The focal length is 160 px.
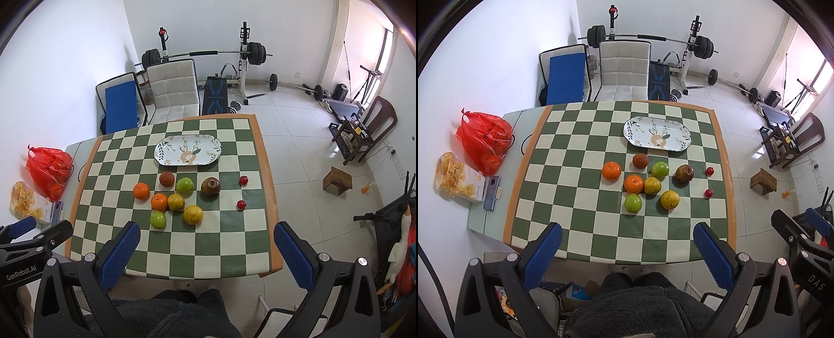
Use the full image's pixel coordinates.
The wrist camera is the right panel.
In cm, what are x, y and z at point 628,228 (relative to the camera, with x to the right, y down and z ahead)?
(0.3, 16.9, 49.9)

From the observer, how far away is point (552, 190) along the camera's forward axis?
54.6 cm

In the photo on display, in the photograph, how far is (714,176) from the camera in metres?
0.576

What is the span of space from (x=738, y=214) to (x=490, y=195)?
184.7 centimetres

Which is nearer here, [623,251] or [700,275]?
[623,251]

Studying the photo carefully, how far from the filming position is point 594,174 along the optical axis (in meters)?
0.573

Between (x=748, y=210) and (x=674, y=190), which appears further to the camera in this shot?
(x=748, y=210)

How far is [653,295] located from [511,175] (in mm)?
694

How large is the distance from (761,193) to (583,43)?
3004 mm

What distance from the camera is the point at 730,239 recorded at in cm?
47.4

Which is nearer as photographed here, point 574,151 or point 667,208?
point 667,208

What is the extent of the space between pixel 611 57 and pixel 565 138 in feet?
2.897

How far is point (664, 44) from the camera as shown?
1631mm

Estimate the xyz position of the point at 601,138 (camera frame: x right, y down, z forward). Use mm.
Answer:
(-103, -157, 636)

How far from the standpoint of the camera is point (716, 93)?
6.402ft

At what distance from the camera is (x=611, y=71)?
1.126 m

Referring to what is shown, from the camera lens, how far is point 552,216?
1.662ft
